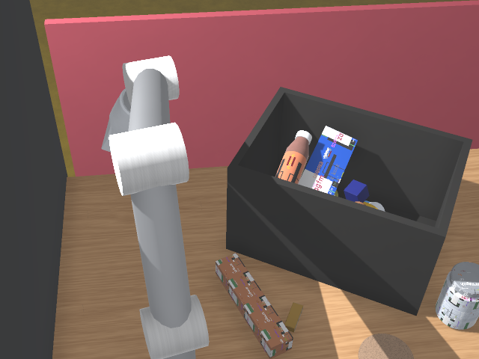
Operator: Could you tell me how far apart the block at x=356, y=191 and the bottle at x=295, y=158 really are (centimeters)? Tell me briefly.
Robot: Roughly 12.6 cm in a straight line.
Operator: The block at x=356, y=191 is how far from the camera (centimeters)? Tell me briefly.
Robot: Roughly 120.4 cm from the viewpoint.
Operator: Determine whether the jar at x=459, y=297 is positioned at a distance of less than 80 cm from the camera.
Robot: no
Operator: Please tell me the depth of point x=363, y=348 as seen from the camera. I need it in centimeters. Tell me briefly.
Robot: 115.8 cm.
Operator: Of point x=343, y=134 and point x=174, y=261, which lies nearer to the camera? Tell me briefly.
Robot: I'd say point x=174, y=261.
Operator: the depth at point x=266, y=316 (centimeters)? Tell me briefly.
Robot: About 115.8 cm from the camera.
Operator: What's the distance to the bottle at x=295, y=158 from the camera position (centimeters)? Tell me briefly.
Robot: About 120.5 cm.
